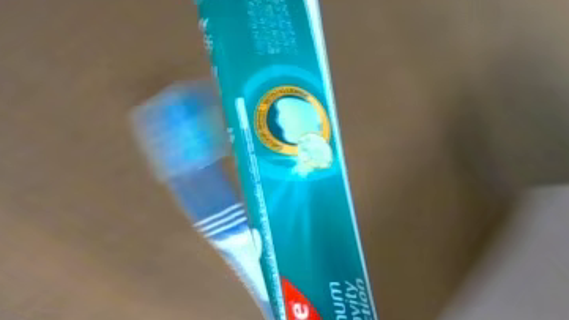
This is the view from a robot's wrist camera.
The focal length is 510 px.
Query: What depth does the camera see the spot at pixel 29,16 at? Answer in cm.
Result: 23.0 cm
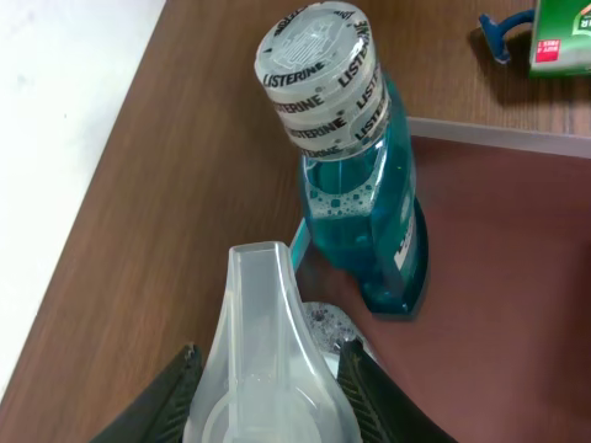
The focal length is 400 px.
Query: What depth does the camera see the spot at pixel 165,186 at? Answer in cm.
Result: 35.7 cm
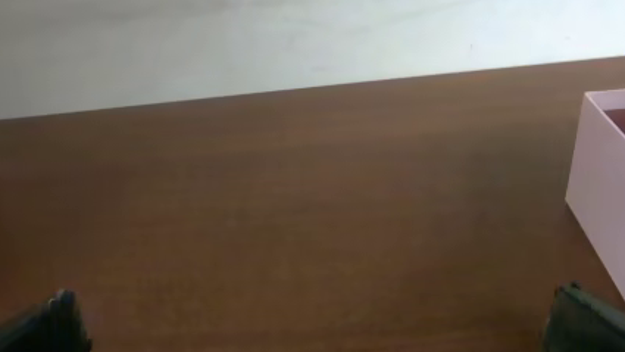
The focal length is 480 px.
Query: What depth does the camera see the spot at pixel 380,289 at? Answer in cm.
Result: 32.6 cm
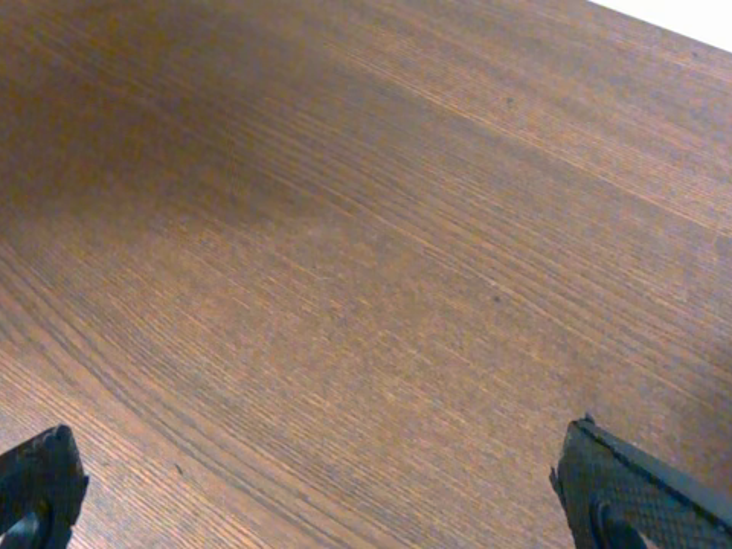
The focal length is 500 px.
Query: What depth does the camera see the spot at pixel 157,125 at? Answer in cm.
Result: 33.4 cm
